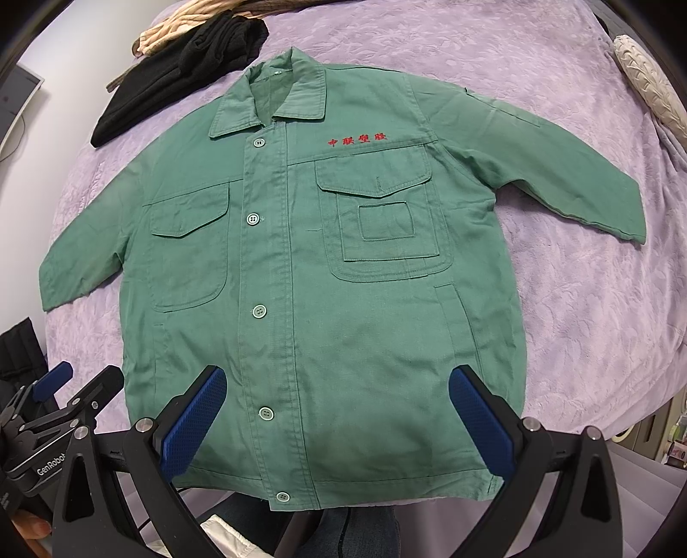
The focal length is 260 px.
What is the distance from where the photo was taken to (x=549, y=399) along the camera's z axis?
0.558 feet

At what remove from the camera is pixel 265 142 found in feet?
0.87

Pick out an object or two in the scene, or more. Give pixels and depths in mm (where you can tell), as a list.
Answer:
- flap pocket (386, 214): 233 mm
- cream textured cushion (648, 86)

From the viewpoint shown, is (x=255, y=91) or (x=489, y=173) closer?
(x=489, y=173)

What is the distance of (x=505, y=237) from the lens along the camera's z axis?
0.20 metres

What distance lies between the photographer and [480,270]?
0.20 metres

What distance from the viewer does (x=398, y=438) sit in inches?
7.40

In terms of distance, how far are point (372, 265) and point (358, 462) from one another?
17.1 cm

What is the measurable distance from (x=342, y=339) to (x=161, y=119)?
0.55 m

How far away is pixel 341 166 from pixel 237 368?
0.22 meters

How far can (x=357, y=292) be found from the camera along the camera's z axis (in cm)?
22.6

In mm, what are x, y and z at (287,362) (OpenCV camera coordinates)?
(-41, 60, 219)

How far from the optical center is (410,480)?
0.578 ft

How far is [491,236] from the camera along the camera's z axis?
0.669 feet

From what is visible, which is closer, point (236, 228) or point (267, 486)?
point (267, 486)

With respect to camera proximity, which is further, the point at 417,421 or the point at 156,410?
the point at 156,410

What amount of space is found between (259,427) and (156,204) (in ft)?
1.04

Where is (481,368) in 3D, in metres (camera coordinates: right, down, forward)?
(0.120, 0.063, 0.186)
